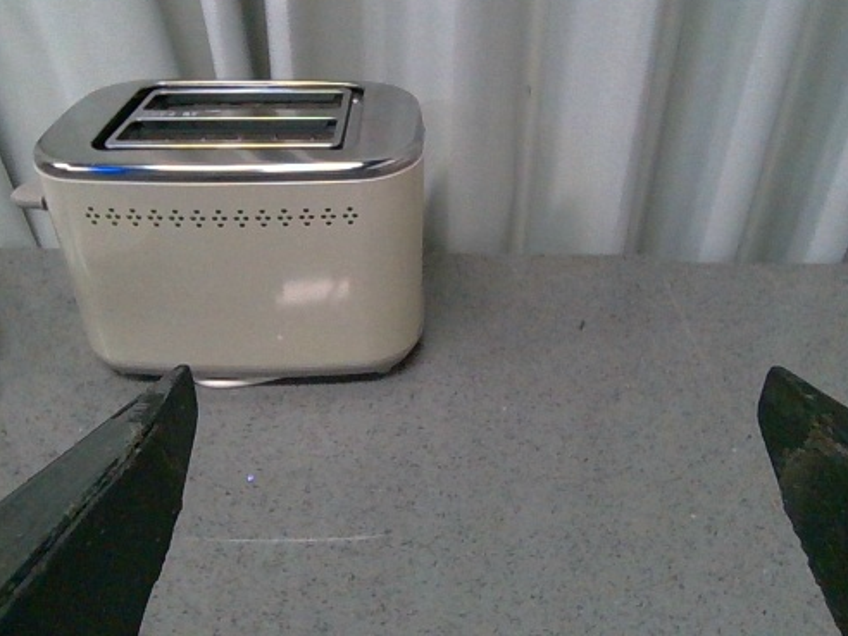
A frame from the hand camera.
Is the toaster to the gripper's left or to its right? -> left
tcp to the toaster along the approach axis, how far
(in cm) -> 29.1
